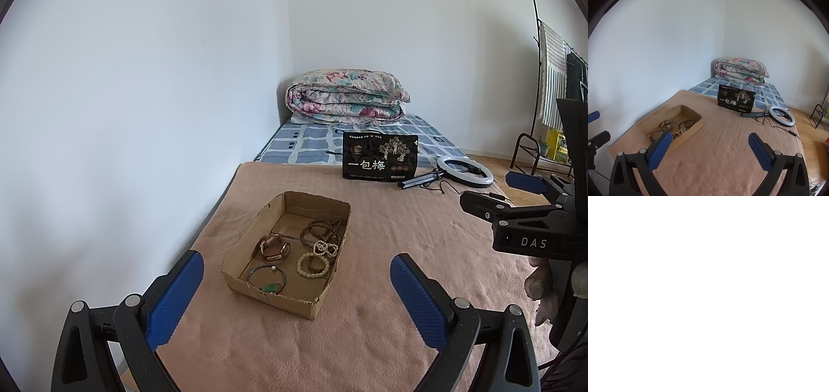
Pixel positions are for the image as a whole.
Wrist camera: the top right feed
1. Say the depth of the black snack bag near (736, 98). Answer in cm.
55 cm.
2. how big is the black snack bag near (736, 98) lengthwise
Answer in cm.
24 cm.
